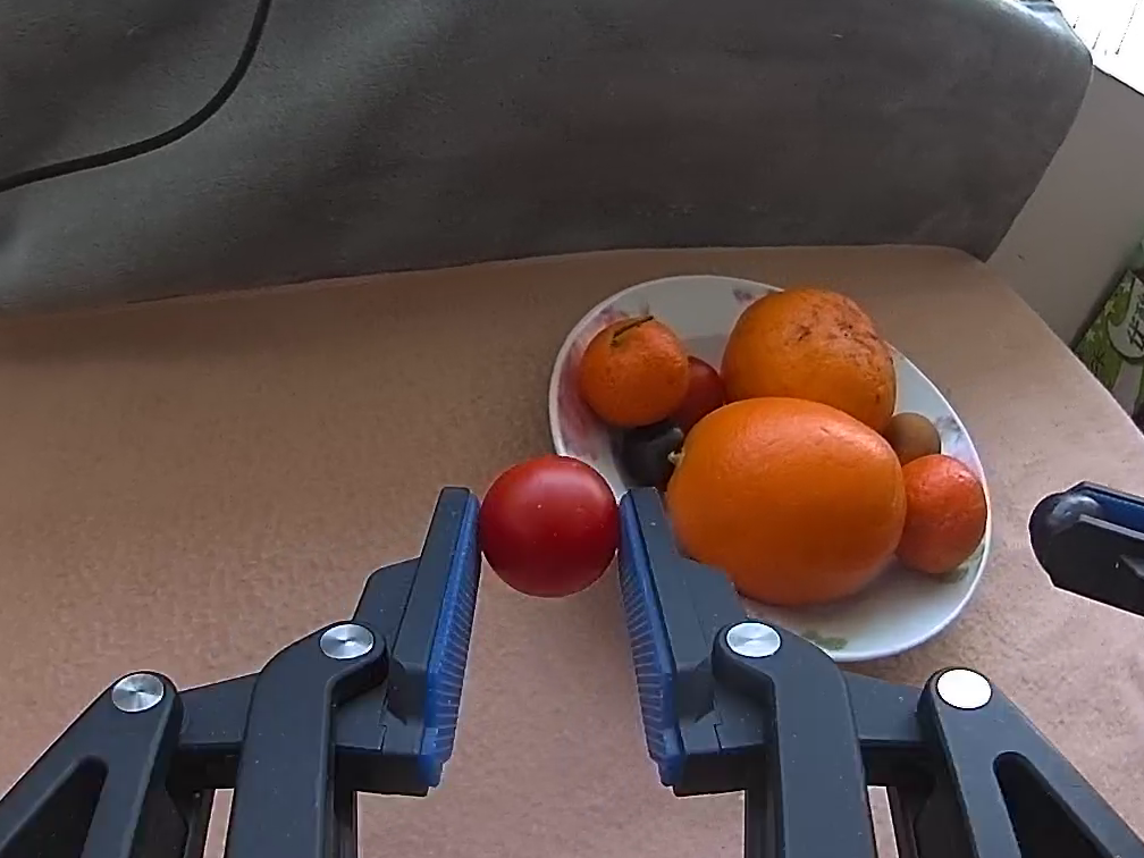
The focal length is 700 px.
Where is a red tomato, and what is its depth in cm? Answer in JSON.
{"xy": [547, 514], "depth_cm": 11.3}
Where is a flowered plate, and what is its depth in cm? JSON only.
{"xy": [900, 612], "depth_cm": 19.5}
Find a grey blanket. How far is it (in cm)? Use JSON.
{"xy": [521, 43], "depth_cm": 22.7}
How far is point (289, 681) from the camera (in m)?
0.070
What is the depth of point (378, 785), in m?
0.066
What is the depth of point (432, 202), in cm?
25.9
